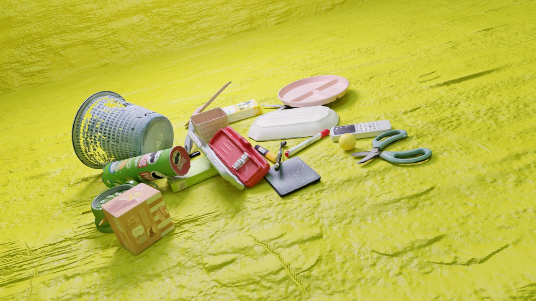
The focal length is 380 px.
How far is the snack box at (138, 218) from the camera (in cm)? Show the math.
Opposite edges: (125, 191), (154, 242)
Actual span across the view ≈ 11.7 cm
Span in pixels = √((154 − 125)² + (242 − 191)²) = 59 px
Depth = focal length × actual span / span in pixels = 380 × 11.7 / 59 = 75.4 cm
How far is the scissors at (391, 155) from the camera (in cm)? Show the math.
Opposite edges: (351, 154), (432, 153)
Actual span across the view ≈ 18.1 cm
Span in pixels = √((432 − 351)² + (154 − 153)²) = 81 px
Depth = focal length × actual span / span in pixels = 380 × 18.1 / 81 = 84.9 cm
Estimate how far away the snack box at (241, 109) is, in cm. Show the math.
Opposite edges: (227, 115), (260, 106)
Actual span across the view ≈ 11.5 cm
Span in pixels = √((260 − 227)² + (115 − 106)²) = 34 px
Depth = focal length × actual span / span in pixels = 380 × 11.5 / 34 = 128.5 cm
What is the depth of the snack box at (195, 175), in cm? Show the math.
Opposite edges: (168, 183), (210, 163)
Actual span across the view ≈ 11.6 cm
Span in pixels = √((210 − 168)² + (183 − 163)²) = 47 px
Depth = focal length × actual span / span in pixels = 380 × 11.6 / 47 = 93.8 cm
